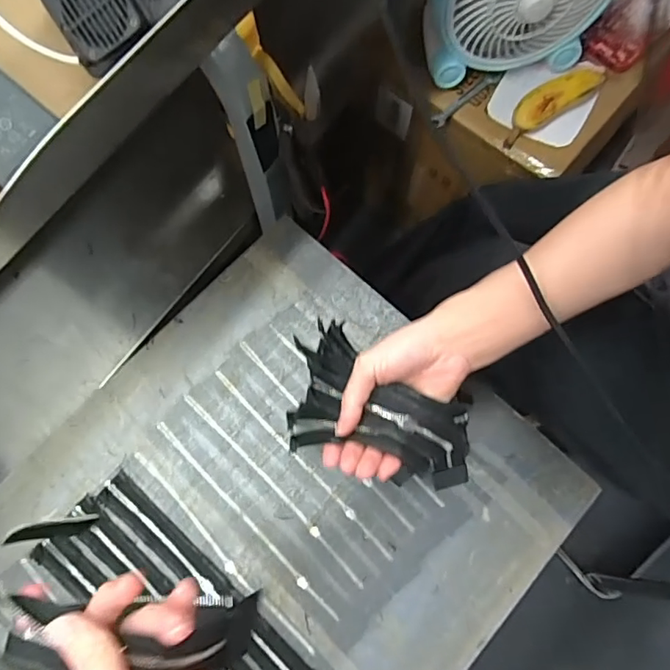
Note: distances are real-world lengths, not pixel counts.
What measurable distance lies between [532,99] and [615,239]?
0.382 m

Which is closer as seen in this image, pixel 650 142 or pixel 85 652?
pixel 85 652

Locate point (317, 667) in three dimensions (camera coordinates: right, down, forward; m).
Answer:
(-0.017, 0.319, 0.512)

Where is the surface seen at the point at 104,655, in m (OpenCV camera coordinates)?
(-0.102, 0.143, 0.237)

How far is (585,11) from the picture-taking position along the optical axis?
2.067 feet

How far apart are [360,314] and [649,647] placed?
788mm

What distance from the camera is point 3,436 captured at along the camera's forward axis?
28.69 inches

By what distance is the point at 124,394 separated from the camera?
0.564m

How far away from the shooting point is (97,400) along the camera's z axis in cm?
56.0

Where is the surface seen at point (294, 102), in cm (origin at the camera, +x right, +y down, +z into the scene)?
(-5.1, -29.1, 66.7)

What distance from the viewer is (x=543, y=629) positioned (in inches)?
35.36

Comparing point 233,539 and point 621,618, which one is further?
point 621,618

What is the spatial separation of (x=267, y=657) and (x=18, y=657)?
1.033 feet

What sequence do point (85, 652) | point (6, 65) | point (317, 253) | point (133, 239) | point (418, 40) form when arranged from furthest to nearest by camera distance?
point (133, 239) > point (418, 40) > point (317, 253) > point (6, 65) > point (85, 652)

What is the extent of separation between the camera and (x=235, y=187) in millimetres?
810

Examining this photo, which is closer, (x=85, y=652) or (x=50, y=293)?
(x=85, y=652)

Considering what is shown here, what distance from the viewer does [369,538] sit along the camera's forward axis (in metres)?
0.536

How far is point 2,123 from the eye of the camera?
293mm

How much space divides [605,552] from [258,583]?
2.132 ft

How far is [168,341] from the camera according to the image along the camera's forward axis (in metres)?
0.582

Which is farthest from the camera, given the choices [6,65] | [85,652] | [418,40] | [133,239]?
[133,239]

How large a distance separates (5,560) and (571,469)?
0.582m

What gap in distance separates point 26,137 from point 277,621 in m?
0.464
